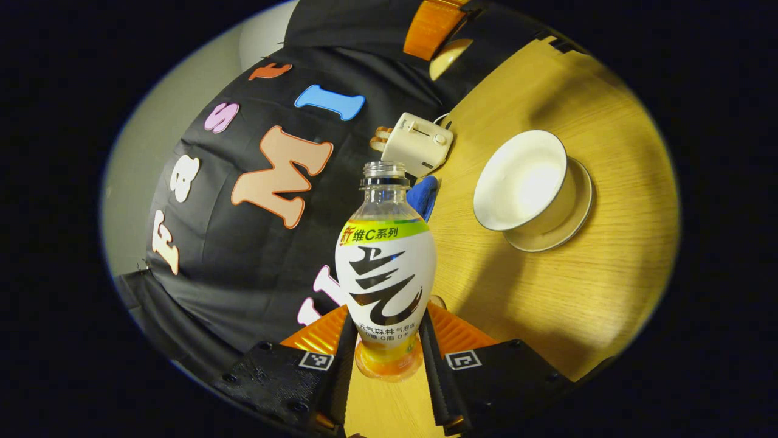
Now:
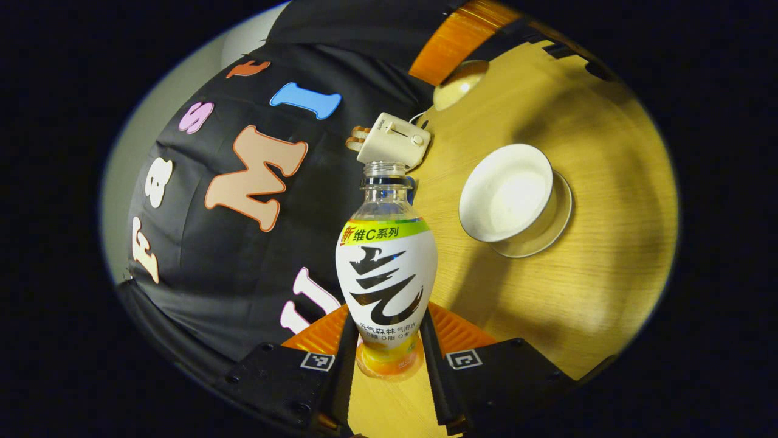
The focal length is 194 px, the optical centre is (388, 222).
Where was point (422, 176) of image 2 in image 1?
[445, 175]
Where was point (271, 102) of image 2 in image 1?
[296, 104]
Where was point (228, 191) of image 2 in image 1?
[254, 189]
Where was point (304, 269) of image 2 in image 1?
[325, 266]
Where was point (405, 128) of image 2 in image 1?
[427, 128]
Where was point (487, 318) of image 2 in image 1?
[499, 319]
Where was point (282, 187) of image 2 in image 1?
[307, 186]
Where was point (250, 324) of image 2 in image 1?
[266, 318]
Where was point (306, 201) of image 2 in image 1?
[330, 199]
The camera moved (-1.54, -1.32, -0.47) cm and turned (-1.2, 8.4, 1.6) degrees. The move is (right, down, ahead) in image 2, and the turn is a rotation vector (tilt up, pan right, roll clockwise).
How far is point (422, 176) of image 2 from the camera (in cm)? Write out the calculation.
Match in image 1: (445, 175)
Lens distortion: too large to triangulate
Depth by eye ≈ 46.1 cm
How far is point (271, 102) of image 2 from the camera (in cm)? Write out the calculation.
Match in image 1: (296, 104)
Lens distortion: too large to triangulate
Depth by eye ≈ 57.4 cm
